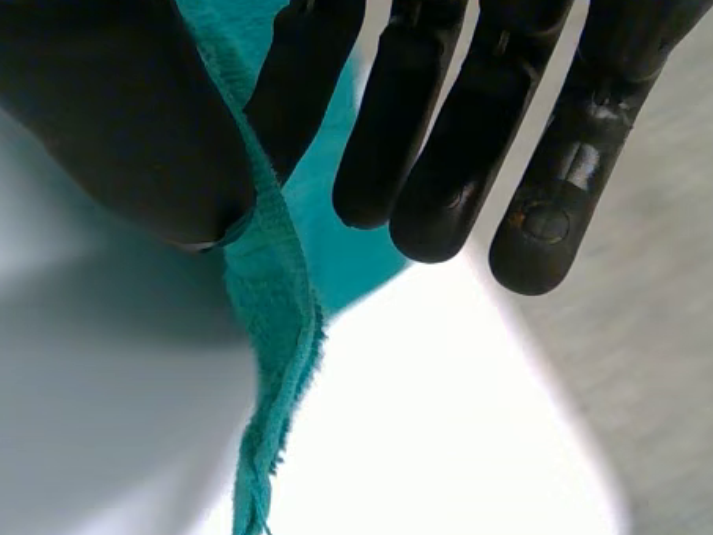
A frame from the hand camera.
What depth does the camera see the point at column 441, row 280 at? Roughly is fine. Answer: 52 centimetres
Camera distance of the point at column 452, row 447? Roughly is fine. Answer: 39 centimetres
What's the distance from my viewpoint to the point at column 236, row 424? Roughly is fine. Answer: 25 centimetres
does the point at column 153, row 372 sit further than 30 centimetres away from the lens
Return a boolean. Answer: false
